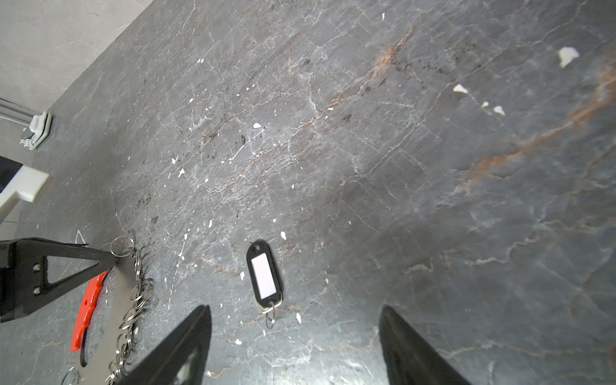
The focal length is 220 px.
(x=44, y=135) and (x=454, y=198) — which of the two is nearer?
(x=454, y=198)

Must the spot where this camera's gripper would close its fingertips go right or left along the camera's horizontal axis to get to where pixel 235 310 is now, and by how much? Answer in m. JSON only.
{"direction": "left", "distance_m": 0.052}

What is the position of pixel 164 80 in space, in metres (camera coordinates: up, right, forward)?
(0.152, -0.192, 0.313)

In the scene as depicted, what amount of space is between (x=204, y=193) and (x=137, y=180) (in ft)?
0.46

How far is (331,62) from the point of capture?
0.606ft

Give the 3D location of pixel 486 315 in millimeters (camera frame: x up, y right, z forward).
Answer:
(-59, 98, 111)

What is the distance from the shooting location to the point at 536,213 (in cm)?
11.0

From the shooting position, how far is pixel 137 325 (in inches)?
9.24

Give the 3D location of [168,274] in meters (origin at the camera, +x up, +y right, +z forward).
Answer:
(-0.080, -0.135, 0.228)

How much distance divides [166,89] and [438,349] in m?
0.39

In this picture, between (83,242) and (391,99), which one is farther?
(83,242)

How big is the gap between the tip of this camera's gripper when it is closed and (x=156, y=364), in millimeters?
53

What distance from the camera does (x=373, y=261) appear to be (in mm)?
140

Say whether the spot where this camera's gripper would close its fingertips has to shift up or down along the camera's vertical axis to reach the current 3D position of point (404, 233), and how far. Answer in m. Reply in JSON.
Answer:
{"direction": "up", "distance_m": 0.027}

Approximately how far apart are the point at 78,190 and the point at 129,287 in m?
0.25

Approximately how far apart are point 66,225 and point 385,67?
0.54 m

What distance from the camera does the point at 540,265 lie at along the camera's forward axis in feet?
0.35

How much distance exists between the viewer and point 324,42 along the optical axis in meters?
0.19

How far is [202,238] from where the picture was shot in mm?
215

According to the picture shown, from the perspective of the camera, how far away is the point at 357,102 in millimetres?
166

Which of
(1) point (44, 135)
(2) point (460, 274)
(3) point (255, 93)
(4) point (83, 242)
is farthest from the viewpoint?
(1) point (44, 135)

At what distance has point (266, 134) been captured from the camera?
0.20 metres

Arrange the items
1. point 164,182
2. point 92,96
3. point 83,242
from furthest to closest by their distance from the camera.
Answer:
1. point 92,96
2. point 83,242
3. point 164,182

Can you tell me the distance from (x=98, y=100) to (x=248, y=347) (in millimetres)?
512

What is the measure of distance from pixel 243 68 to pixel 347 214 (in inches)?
7.45

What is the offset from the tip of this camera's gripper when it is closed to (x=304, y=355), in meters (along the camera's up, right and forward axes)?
(-0.054, 0.005, 0.053)

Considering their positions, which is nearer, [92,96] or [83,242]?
[83,242]
